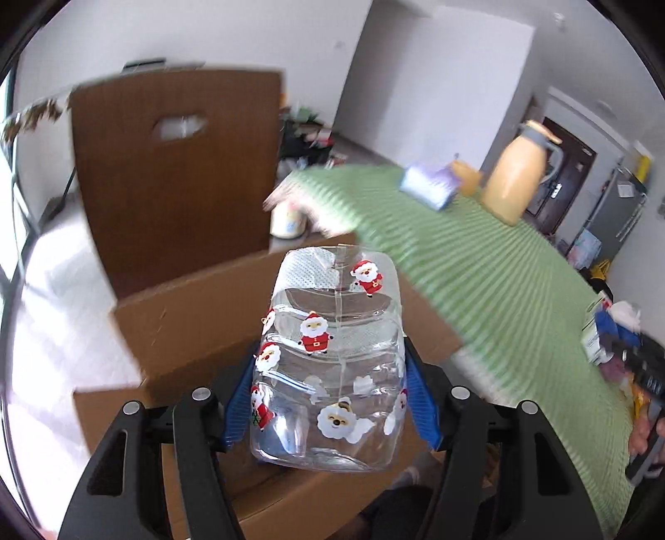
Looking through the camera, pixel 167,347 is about 0.208 metres away.
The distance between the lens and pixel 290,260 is 0.130 metres.
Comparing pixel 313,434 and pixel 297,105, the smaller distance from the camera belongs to pixel 313,434.
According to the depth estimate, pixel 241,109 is 0.368 metres from the camera.
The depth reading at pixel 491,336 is 0.240 metres.
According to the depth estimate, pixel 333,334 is 0.101 metres from the camera.
